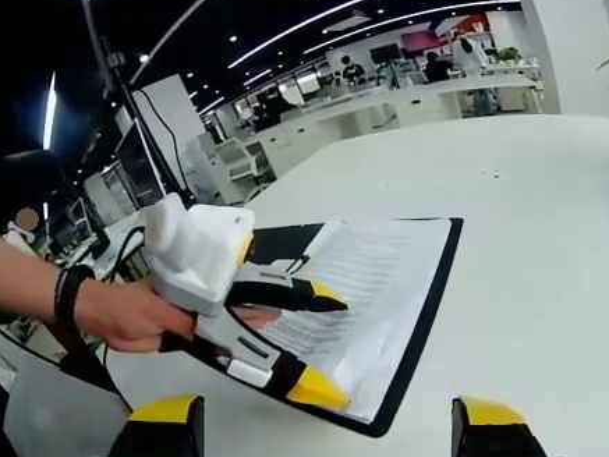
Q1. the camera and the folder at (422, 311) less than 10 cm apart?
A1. nope

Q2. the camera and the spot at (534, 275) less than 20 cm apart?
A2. nope

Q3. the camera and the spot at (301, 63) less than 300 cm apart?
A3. nope

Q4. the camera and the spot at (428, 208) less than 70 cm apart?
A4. yep

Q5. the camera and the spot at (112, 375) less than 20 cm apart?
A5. nope

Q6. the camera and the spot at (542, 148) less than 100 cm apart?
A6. yep

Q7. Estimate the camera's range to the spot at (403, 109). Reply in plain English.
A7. The distance from the camera to the spot at (403, 109) is 221 cm.

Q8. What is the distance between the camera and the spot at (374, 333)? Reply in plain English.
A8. Relative to the camera, the spot at (374, 333) sits at a depth of 26 cm.

